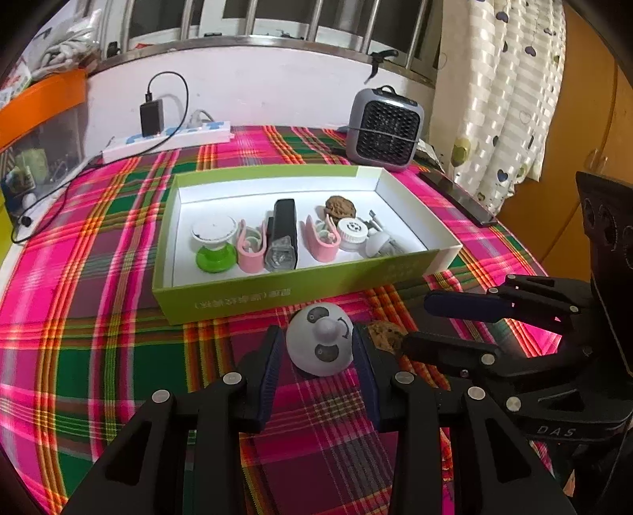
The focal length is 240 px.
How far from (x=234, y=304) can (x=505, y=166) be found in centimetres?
100.2

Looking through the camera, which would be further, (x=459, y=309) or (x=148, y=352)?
(x=459, y=309)

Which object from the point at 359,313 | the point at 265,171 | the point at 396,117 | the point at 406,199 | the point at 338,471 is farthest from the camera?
the point at 396,117

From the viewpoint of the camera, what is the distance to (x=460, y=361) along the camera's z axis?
0.097 m

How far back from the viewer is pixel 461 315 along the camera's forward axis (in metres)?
0.140

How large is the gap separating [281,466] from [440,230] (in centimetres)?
23.3

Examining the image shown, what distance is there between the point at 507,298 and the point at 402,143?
1.025 ft

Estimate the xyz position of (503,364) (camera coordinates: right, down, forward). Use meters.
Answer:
(0.083, 0.043, 0.079)

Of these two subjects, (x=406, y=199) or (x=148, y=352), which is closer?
(x=148, y=352)

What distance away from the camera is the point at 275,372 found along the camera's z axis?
94 mm

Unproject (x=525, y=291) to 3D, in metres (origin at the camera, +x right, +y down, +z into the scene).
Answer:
(0.137, 0.015, 0.115)

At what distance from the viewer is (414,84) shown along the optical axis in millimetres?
494

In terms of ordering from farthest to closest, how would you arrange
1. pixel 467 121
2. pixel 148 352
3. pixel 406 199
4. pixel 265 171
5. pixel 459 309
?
1. pixel 467 121
2. pixel 406 199
3. pixel 265 171
4. pixel 459 309
5. pixel 148 352

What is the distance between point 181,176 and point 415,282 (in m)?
0.242

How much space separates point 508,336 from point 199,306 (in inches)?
10.34

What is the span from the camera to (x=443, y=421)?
0.205 feet

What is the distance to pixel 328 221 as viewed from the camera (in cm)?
20.8

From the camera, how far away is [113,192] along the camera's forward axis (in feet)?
0.742

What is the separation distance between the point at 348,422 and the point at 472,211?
14.48 inches

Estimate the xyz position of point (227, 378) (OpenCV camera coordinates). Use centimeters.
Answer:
(-3.2, 3.9, 7.7)

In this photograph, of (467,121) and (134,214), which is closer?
(134,214)

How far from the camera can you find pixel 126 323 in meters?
0.127

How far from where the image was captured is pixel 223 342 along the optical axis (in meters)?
0.137
